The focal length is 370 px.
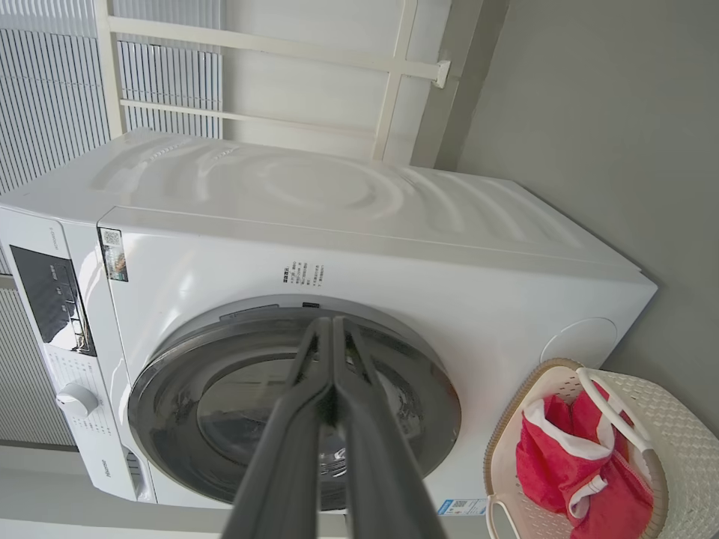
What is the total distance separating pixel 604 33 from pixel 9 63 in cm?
166.7

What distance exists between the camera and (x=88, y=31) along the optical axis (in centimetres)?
111.5

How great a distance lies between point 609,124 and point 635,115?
0.06m

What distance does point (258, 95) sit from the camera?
1287 millimetres

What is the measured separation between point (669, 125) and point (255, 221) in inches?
24.00

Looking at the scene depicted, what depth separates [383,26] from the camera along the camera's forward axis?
4.130 feet

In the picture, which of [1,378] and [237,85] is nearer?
[237,85]

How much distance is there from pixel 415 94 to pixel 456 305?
1.08 meters

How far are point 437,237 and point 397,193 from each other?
21.3 centimetres

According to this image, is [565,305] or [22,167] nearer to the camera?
[565,305]

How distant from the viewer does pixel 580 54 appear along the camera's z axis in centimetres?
78.2

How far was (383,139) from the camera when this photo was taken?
4.378 feet

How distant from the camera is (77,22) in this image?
3.596 feet

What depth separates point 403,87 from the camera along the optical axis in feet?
4.38

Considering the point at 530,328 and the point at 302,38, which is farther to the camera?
the point at 302,38

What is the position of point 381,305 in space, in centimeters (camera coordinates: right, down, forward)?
(2.7, 4.8, 47.9)

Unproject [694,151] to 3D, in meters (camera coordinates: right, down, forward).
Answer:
(0.447, -0.157, 0.533)

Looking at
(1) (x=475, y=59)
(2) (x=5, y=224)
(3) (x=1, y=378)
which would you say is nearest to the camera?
(2) (x=5, y=224)

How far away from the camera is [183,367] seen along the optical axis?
44.1 cm

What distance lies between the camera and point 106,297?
42.7cm

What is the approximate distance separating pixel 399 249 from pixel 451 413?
0.25 m

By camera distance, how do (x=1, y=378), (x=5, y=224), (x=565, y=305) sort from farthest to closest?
(x=1, y=378), (x=565, y=305), (x=5, y=224)

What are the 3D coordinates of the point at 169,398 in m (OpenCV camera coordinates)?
(-0.264, 0.179, 0.470)
